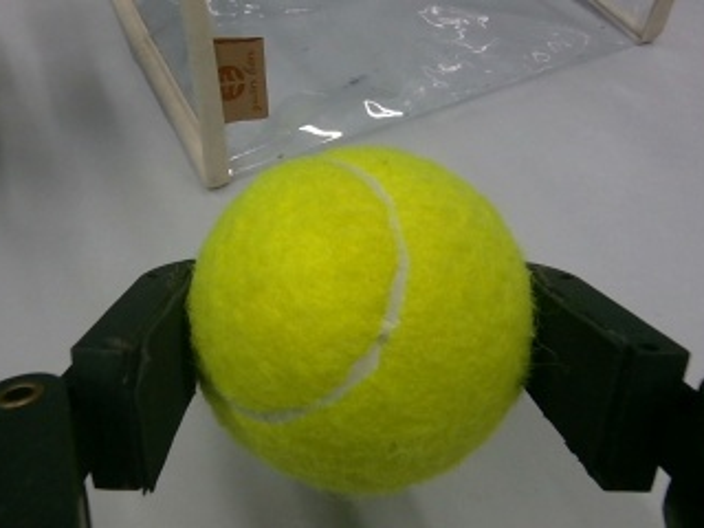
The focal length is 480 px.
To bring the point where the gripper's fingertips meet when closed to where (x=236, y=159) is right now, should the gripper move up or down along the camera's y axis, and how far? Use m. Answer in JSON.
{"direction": "up", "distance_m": 0.053}

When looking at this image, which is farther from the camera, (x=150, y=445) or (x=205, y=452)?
(x=205, y=452)

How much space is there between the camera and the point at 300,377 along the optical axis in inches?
2.56

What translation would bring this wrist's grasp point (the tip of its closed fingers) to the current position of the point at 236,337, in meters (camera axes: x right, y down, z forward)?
(-0.017, 0.004, -0.044)

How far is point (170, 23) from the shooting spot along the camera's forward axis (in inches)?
10.01

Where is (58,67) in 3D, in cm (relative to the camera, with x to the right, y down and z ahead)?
(-15.3, -10.3, 23.6)

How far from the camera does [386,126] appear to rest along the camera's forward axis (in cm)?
22.4

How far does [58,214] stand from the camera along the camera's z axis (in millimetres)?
187

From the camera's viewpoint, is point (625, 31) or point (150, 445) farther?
point (625, 31)

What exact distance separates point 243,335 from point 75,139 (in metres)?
0.192

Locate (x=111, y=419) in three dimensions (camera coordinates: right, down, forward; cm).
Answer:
(-3.3, 2.1, 6.3)

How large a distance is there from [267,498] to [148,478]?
80 mm

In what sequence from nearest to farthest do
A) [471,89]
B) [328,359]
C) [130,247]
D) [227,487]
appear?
1. [328,359]
2. [227,487]
3. [130,247]
4. [471,89]

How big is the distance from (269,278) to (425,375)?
2.5 centimetres

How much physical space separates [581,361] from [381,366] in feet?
0.117

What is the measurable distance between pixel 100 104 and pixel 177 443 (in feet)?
0.555

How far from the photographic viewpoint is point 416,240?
6.6 centimetres

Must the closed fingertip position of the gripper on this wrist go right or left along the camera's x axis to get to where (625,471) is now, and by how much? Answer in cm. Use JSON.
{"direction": "right", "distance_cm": 4.1}

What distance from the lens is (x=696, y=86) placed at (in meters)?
0.250

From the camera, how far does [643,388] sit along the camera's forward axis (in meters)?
0.071

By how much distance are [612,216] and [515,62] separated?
0.102 meters

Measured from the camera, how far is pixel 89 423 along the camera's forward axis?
2.49 inches

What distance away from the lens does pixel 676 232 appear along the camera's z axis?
20.0 centimetres

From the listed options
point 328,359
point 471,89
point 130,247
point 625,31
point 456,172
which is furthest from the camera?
point 625,31

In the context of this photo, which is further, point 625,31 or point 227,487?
point 625,31

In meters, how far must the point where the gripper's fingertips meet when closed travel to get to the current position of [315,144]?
0.120

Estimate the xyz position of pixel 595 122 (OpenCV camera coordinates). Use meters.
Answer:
(0.113, -0.066, 0.232)
